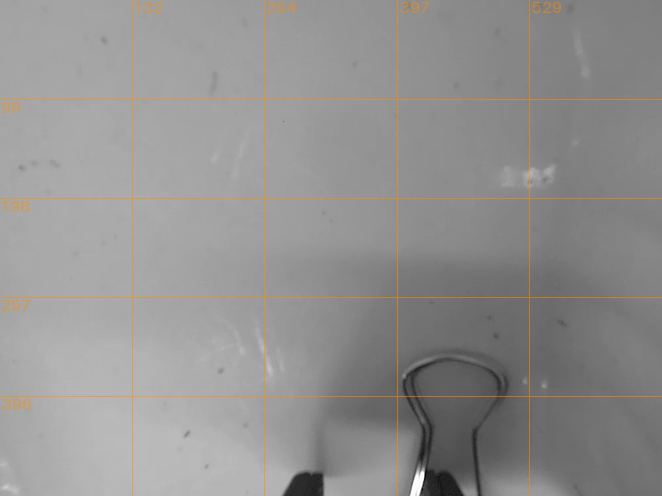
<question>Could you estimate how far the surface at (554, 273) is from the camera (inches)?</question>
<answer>Roughly 3.0 inches from the viewpoint.</answer>
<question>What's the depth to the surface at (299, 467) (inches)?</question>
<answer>I'd estimate 4.0 inches.</answer>
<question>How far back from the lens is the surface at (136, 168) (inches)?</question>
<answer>It's about 3.2 inches away.</answer>
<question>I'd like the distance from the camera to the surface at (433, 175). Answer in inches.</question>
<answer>Roughly 2.9 inches.</answer>
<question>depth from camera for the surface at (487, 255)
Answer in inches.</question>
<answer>It's 3.1 inches away.</answer>
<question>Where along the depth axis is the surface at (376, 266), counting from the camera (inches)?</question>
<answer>Approximately 3.2 inches.</answer>
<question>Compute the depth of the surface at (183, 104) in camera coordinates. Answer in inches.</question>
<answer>Approximately 3.0 inches.</answer>
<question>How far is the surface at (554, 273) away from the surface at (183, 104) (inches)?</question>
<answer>They're about 2.7 inches apart.</answer>
